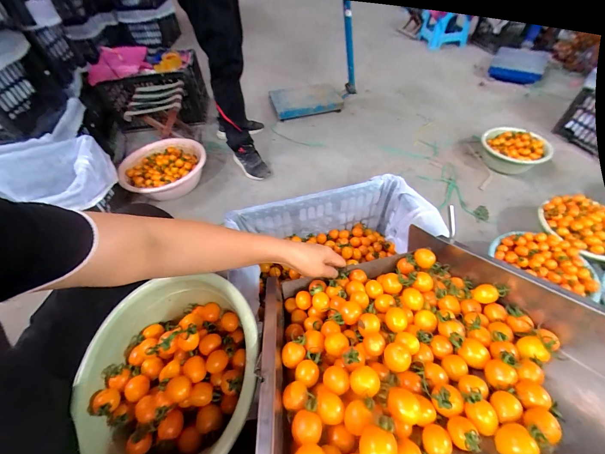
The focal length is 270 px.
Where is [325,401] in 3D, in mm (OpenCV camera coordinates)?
(26, 191, 295)

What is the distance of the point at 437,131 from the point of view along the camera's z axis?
4.394ft

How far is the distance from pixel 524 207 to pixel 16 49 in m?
1.973

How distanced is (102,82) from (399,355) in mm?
1826

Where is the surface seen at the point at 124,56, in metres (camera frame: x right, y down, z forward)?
(-0.895, -0.857, 1.357)

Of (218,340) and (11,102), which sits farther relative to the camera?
(11,102)

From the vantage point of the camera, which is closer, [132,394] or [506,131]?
[132,394]

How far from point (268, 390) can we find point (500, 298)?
36.0 cm

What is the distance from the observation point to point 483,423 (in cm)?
27.9

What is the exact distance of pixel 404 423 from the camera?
0.930 ft

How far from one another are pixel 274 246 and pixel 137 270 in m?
0.177

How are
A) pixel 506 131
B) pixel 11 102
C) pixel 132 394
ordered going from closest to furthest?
pixel 132 394 < pixel 11 102 < pixel 506 131

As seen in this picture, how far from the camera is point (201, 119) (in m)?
1.542

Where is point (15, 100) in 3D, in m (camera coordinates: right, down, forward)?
(-1.073, -0.472, 1.006)

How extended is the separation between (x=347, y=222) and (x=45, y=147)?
116.6 cm

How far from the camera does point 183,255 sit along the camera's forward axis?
1.146 ft

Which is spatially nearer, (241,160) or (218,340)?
(218,340)

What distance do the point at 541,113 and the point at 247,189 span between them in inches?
63.57

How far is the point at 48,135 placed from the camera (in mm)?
1022

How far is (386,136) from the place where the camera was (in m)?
1.354

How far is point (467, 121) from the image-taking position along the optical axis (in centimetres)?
136.3

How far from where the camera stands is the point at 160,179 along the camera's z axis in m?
1.141

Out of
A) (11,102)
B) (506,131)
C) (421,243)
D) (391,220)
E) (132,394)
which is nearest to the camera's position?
(132,394)
